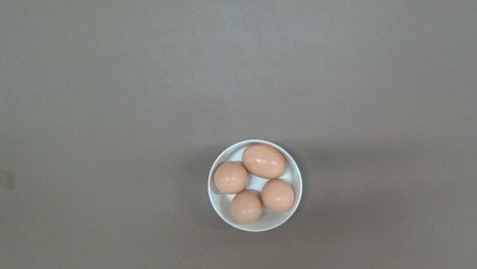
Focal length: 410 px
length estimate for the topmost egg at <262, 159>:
6 cm
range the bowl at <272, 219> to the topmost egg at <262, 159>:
8 cm
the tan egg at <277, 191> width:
4 cm
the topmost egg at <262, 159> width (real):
4 cm
